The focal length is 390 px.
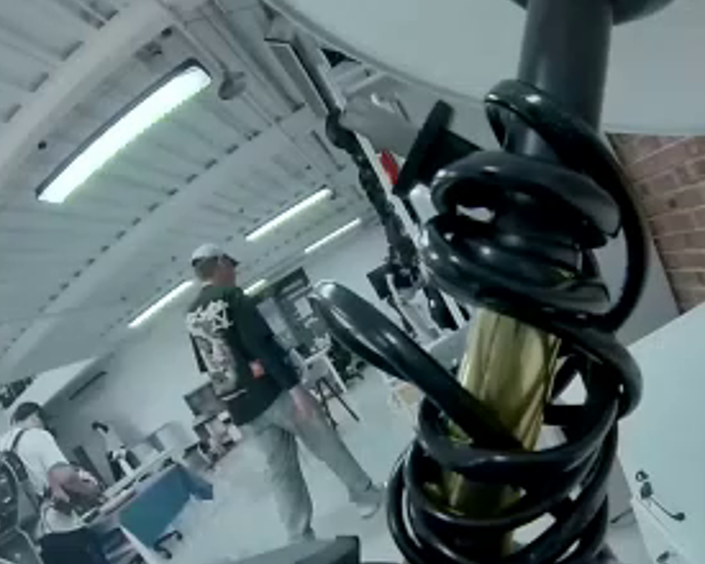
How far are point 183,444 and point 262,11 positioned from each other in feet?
14.31

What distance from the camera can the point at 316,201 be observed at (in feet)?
14.87

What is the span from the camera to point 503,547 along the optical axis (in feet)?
0.22

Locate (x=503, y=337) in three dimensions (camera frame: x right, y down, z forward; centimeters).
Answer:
(3.2, 1.1, 7.6)

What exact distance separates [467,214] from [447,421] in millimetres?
46

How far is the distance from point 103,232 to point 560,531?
437.5 cm

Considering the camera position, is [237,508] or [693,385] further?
[237,508]

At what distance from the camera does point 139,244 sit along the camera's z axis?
3970 millimetres

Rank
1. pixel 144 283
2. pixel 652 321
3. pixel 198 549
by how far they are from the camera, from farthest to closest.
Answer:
pixel 144 283
pixel 198 549
pixel 652 321

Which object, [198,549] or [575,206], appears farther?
[198,549]

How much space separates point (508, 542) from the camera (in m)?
0.07

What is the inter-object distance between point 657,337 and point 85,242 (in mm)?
4397

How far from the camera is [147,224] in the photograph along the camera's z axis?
393.2 centimetres

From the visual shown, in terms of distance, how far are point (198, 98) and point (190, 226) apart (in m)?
1.90

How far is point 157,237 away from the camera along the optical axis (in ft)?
13.61

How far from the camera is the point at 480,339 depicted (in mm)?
79

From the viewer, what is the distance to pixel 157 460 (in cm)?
399.4

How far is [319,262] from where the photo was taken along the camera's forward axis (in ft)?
15.11

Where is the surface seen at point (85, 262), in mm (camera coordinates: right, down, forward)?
(-2818, -279, 3875)

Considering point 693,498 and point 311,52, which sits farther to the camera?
point 311,52

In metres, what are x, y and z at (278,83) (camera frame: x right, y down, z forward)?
(-0.623, -1.600, 3.079)

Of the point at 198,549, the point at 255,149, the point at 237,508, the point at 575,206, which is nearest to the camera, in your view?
the point at 575,206

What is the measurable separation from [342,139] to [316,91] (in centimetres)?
151.1
